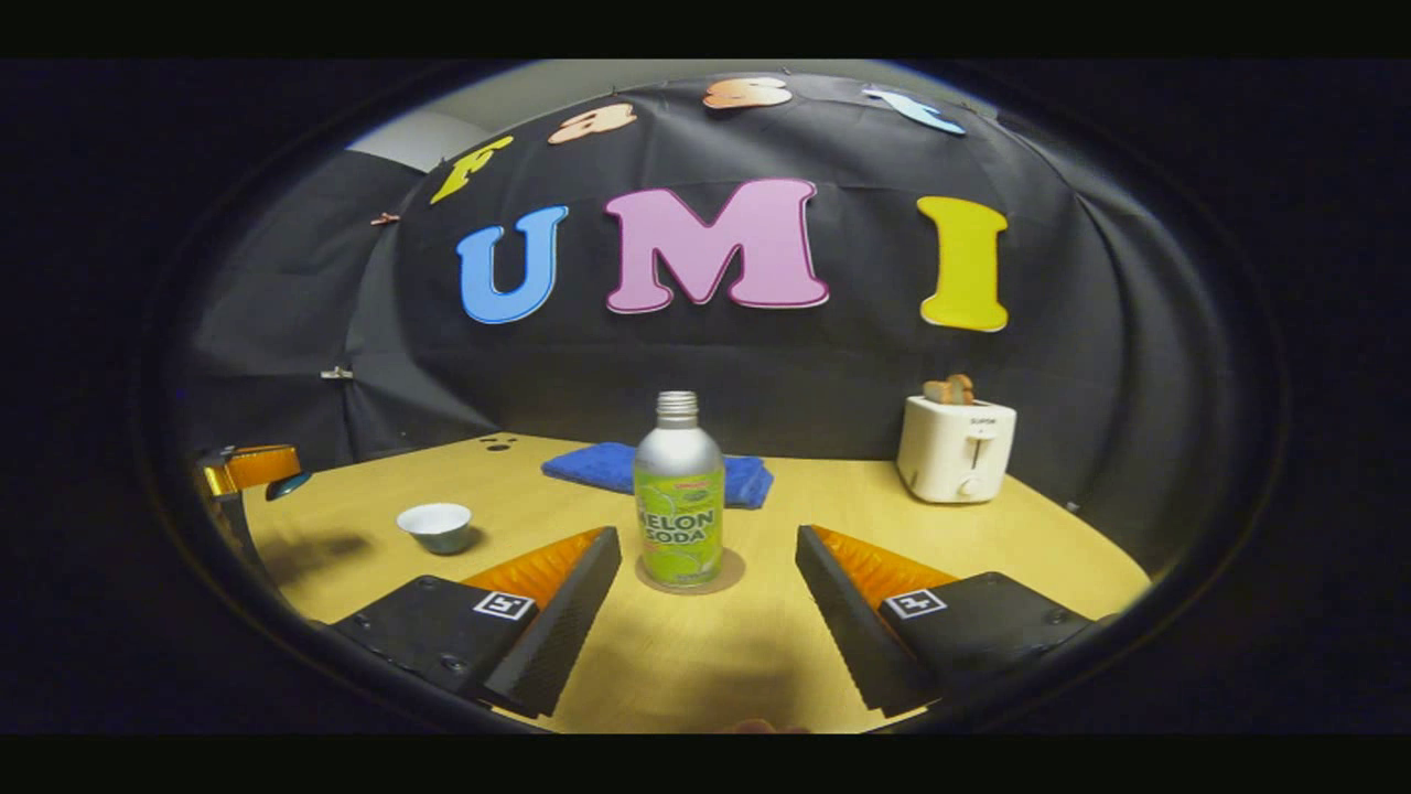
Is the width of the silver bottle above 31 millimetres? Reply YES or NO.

YES

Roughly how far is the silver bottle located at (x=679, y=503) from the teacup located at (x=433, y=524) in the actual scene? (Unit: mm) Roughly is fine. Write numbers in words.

three hundred twenty millimetres

